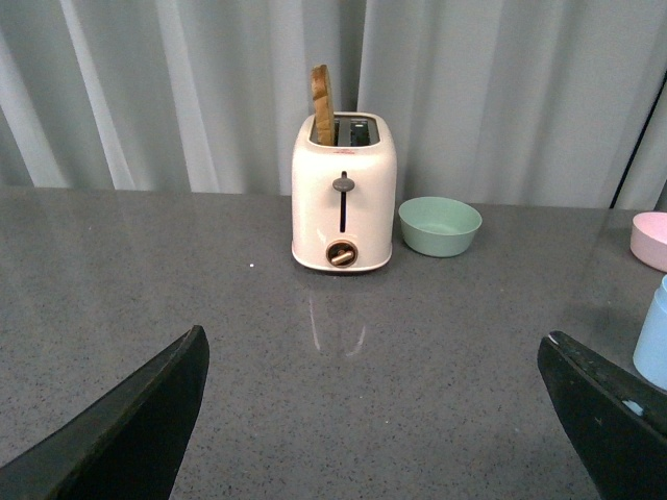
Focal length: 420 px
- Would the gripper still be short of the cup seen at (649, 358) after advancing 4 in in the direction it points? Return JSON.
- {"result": true}
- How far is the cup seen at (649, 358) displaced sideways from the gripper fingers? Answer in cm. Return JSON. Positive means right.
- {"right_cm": 30.4}
